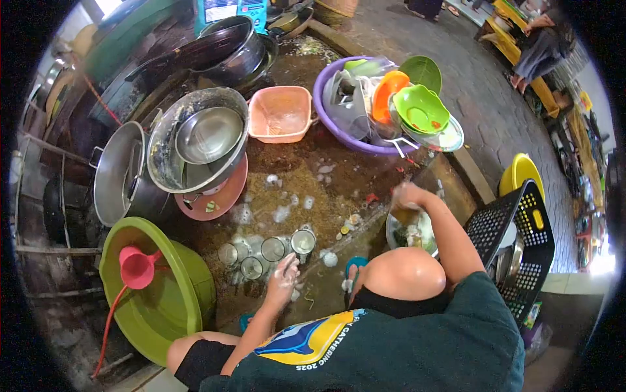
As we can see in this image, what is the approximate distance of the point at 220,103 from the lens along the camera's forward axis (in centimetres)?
59.3

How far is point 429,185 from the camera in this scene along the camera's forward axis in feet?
2.294

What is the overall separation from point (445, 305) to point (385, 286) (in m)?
0.108

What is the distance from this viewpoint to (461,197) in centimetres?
68.2

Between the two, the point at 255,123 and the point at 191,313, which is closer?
the point at 191,313

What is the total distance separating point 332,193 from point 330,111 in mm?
282

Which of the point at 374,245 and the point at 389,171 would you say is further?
the point at 389,171

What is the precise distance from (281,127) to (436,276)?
701mm

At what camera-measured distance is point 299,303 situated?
0.610 m

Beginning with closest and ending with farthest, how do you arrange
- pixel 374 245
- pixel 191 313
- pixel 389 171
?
pixel 191 313 → pixel 374 245 → pixel 389 171

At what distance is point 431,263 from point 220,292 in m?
0.715

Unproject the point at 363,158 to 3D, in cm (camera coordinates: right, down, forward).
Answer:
(17.6, -14.7, 72.8)

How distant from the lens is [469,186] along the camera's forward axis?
66.9 centimetres

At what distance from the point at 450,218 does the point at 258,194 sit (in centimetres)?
61.3

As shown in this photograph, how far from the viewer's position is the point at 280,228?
69.0cm

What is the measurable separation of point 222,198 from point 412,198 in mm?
753

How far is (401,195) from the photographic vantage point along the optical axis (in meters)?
0.461

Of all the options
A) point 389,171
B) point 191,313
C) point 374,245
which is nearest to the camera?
point 191,313

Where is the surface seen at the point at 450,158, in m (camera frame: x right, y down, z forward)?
(0.564, -0.166, 0.697)

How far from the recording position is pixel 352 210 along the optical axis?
2.291ft

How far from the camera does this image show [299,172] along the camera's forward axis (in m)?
0.726

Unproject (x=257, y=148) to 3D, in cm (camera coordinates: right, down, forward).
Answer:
(-22.7, -19.2, 73.5)
